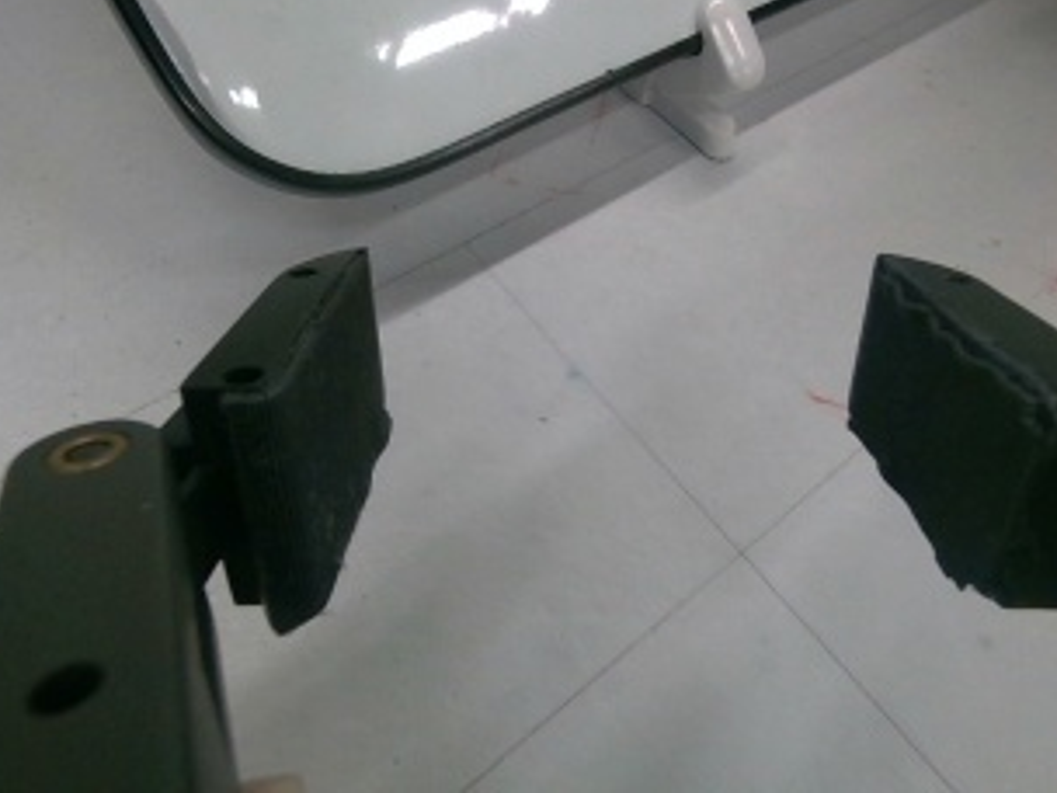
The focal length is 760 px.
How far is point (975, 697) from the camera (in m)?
0.134
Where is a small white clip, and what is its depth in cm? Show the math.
Pixel: (683, 88)
Opposite edges: (673, 126), (757, 38)
Size in the image = sqrt((757 - 673)^2 + (126 - 38)^2) = 122 px
True size: about 3.2 cm
Distance = focal length * true size / size in the image = 760 * 3.2 / 122 = 19.9 cm
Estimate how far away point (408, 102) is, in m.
0.145
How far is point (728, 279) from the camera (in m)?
0.179
